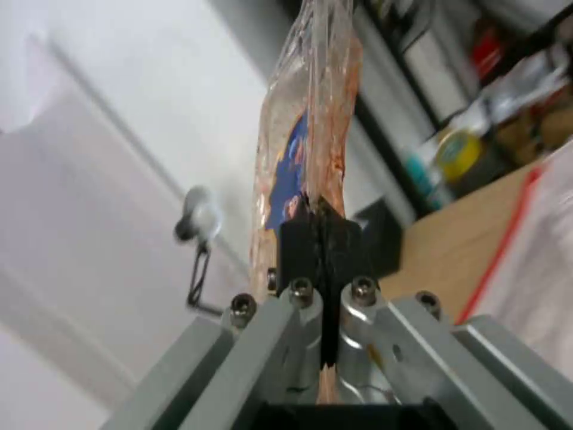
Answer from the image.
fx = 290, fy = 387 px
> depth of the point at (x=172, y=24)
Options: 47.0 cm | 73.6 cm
73.6 cm
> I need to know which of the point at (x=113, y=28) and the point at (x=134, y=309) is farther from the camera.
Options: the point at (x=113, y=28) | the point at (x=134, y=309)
the point at (x=134, y=309)
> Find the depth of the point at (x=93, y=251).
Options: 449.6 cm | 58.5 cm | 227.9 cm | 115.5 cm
115.5 cm
